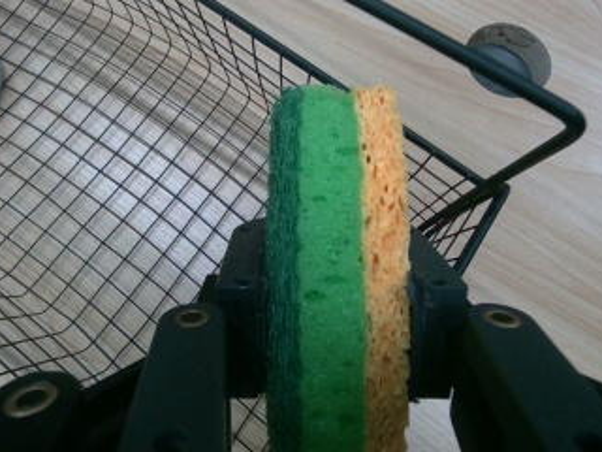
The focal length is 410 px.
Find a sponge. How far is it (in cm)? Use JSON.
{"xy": [333, 274], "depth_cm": 7.4}
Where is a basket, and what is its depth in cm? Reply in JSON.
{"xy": [78, 217], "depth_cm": 19.9}
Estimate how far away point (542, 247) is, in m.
0.20
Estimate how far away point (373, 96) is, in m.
0.09
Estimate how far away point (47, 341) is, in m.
0.18
